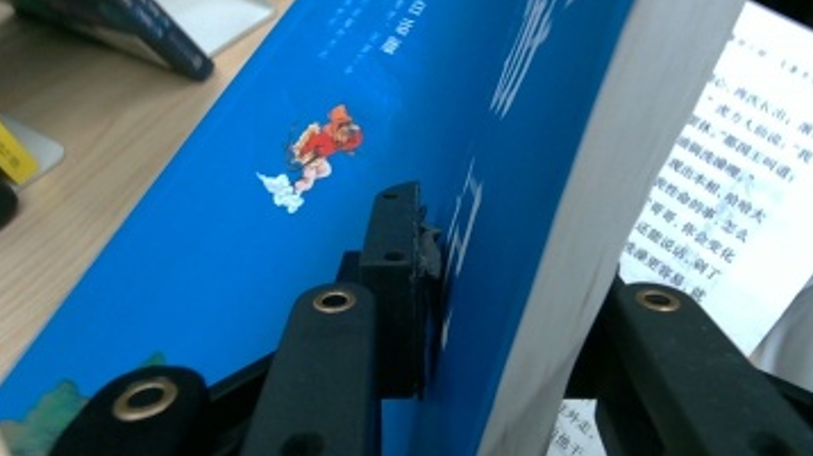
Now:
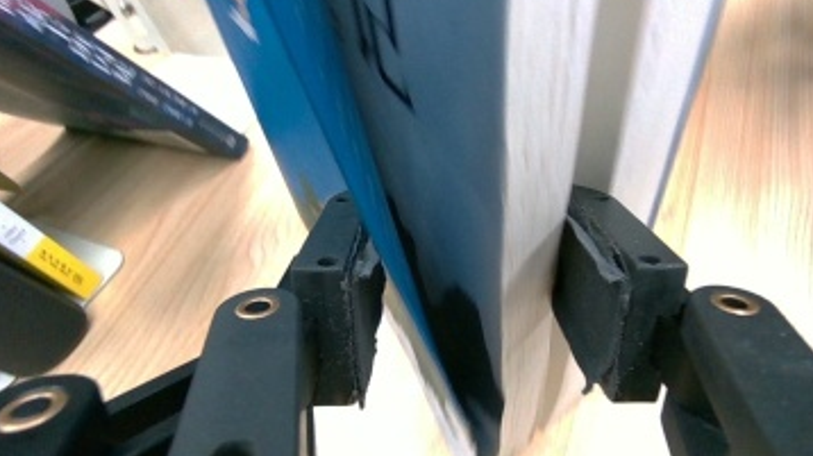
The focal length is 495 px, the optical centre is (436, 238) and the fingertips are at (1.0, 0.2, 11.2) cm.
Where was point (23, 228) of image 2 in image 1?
out of view
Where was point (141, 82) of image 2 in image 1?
out of view
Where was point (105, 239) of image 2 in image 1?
[48, 130]
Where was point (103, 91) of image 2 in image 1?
out of view
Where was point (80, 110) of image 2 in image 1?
out of view
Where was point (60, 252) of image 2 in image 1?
[0, 132]
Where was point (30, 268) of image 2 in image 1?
out of view
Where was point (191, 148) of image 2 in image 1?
[154, 60]
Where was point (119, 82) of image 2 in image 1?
out of view
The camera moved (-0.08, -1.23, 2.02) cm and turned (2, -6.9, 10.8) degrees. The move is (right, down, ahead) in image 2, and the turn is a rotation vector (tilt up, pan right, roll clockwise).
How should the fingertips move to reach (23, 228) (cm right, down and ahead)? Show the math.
Match in image 1: out of view, so can't triangulate
Depth ≈ 21.7 cm
Right of the camera ≈ -18.3 cm
Down from the camera ≈ -0.5 cm
Offset = (right, down, depth) - fingertips = (-18.3, -0.5, 21.7) - (1.0, 0.2, 11.2) = (-19.3, -0.7, 10.5) cm
Would closing now pinch that exact spot? no
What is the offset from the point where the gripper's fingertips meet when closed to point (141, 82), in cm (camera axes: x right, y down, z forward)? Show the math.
Match in image 1: out of view, so can't triangulate
Depth ≈ 23.4 cm
Right of the camera ≈ -14.1 cm
Down from the camera ≈ -7.5 cm
Offset = (right, down, depth) - fingertips = (-14.1, -7.5, 23.4) - (1.0, 0.2, 11.2) = (-15.1, -7.7, 12.2) cm
Would closing now pinch that exact spot? no
